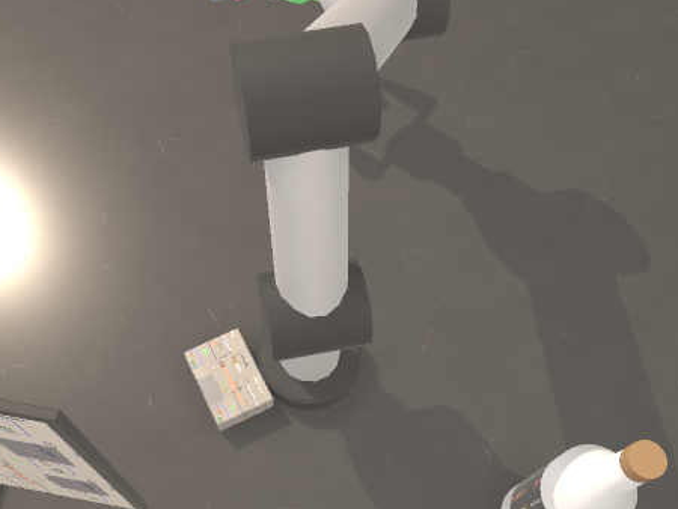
In this image, the depth of the box at [229, 380] is roughly 91.7 cm.
The z-distance from the camera to the bottle at [579, 494] is 70.8 cm.
Going straight from the point at [526, 506] to the bottle at [579, 494] covers 11.3 cm.
Comparing how far the point at [241, 386] and the point at [516, 97] are from the camera, the farther is the point at [516, 97].
The depth at the point at [353, 110] is 59.9 cm.
The point at [32, 350] is farther from the camera than the point at [311, 91] by 36.2 cm.
Of the point at [526, 506] and the point at [70, 350], the more remote from the camera is the point at [70, 350].
